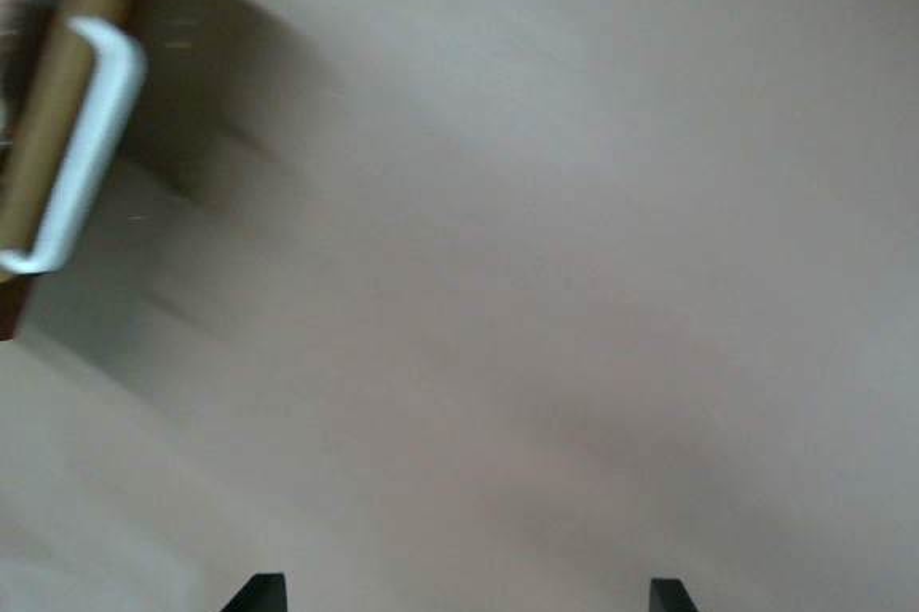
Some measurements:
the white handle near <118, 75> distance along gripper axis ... 21.3 cm
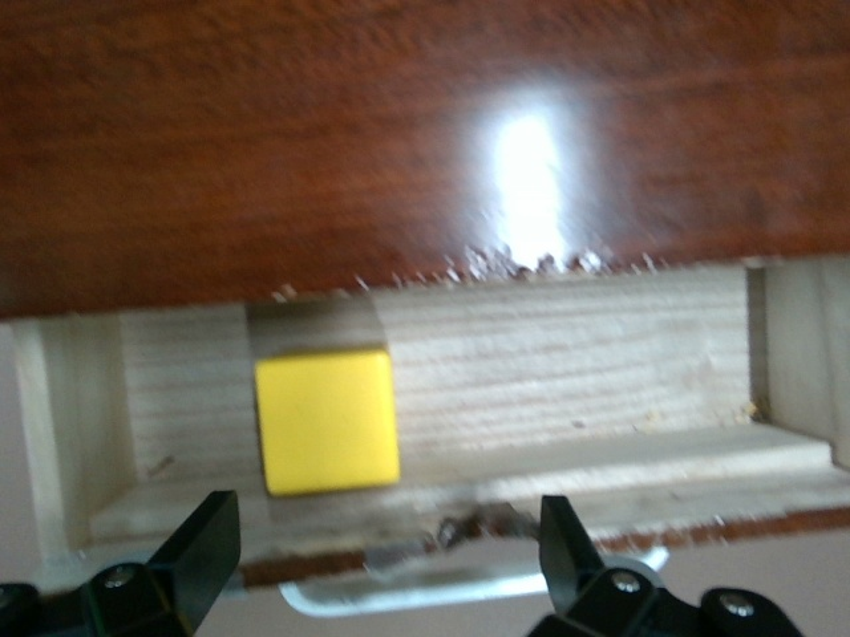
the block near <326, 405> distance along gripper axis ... 3.0 cm
